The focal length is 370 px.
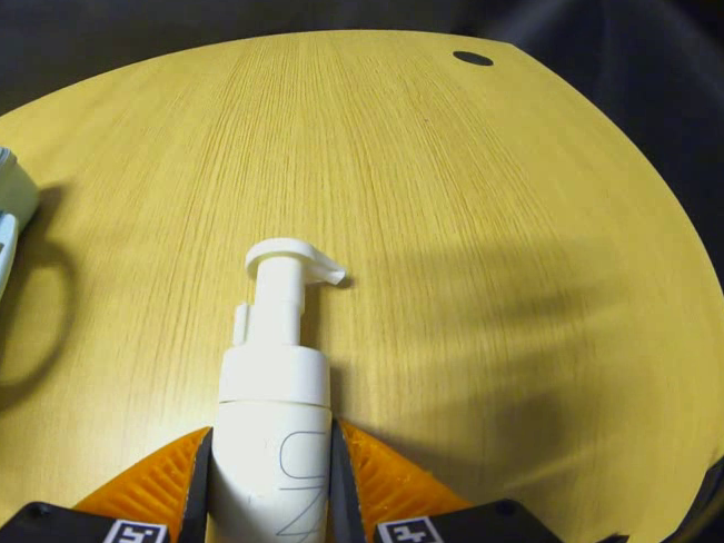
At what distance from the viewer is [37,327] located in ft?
0.547

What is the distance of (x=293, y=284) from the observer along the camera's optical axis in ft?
0.501

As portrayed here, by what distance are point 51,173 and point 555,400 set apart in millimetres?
490

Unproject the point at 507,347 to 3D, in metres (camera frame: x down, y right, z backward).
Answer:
(0.043, 0.079, -0.175)

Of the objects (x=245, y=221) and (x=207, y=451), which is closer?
(x=207, y=451)

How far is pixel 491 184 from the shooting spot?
243 mm

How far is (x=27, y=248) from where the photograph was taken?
0.672ft

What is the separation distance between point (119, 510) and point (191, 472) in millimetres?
33

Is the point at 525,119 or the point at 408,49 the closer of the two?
the point at 525,119

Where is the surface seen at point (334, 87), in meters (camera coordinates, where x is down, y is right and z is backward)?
(-0.214, -0.016, -0.323)

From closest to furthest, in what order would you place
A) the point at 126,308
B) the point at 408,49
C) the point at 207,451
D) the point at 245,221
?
1. the point at 207,451
2. the point at 126,308
3. the point at 245,221
4. the point at 408,49

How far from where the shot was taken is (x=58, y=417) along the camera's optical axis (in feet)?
0.443

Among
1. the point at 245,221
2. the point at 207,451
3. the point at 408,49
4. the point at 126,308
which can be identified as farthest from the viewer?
the point at 408,49

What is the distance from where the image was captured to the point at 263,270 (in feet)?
0.508

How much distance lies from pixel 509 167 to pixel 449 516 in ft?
0.863

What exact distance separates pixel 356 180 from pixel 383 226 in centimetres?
4.8

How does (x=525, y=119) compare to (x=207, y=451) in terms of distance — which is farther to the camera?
(x=525, y=119)

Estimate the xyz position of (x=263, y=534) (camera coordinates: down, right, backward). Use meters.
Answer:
(0.102, -0.026, -0.087)

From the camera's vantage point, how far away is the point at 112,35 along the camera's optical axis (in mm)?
374

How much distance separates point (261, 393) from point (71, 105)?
59.7cm

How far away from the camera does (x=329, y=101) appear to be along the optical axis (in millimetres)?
305

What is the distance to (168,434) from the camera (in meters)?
0.142

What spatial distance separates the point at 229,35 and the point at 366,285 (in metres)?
0.579
